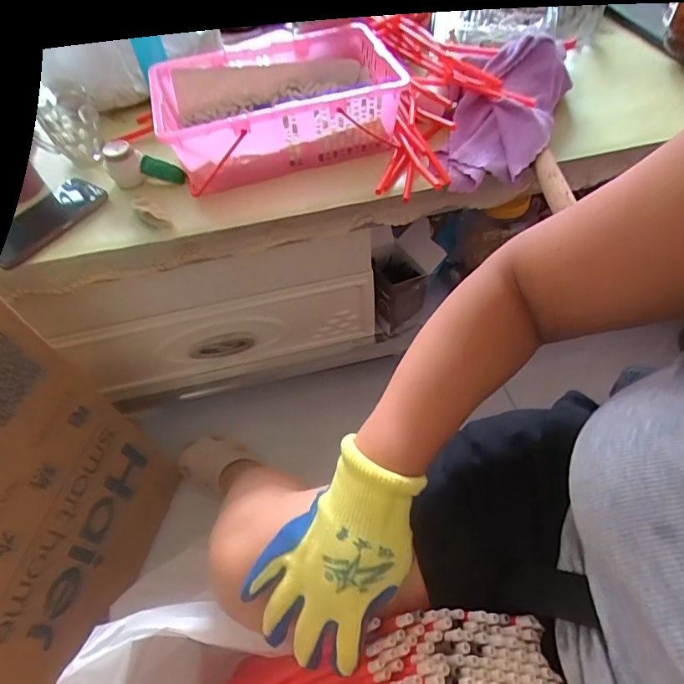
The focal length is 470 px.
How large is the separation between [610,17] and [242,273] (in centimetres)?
88.3

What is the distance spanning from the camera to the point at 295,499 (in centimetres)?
46.9

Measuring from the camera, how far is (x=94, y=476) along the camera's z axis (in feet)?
2.211

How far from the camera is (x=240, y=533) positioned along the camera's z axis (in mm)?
443

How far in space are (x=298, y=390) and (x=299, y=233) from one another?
46.1 cm

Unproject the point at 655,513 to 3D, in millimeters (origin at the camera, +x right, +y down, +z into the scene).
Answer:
(160, 88, 238)

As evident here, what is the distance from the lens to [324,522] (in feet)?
1.174

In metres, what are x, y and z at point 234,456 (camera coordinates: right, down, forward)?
(-0.206, 0.219, 0.895)

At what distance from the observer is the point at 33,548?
582mm

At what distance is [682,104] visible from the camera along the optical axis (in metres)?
0.729

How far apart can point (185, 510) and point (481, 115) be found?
82.5 centimetres

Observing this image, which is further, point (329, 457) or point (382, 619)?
point (329, 457)

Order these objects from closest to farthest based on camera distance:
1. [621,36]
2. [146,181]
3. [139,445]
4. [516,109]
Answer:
1. [516,109]
2. [146,181]
3. [139,445]
4. [621,36]

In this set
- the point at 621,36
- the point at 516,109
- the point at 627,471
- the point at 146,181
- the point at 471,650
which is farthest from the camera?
the point at 621,36

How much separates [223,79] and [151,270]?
1.001ft

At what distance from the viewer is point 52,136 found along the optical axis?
685mm

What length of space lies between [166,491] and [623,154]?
35.84 inches

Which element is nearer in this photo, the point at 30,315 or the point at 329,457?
the point at 30,315

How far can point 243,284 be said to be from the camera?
719mm

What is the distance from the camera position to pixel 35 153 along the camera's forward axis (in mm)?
720

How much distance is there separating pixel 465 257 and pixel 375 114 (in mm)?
406

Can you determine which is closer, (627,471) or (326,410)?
(627,471)

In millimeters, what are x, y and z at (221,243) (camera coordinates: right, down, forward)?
(-162, -132, 626)
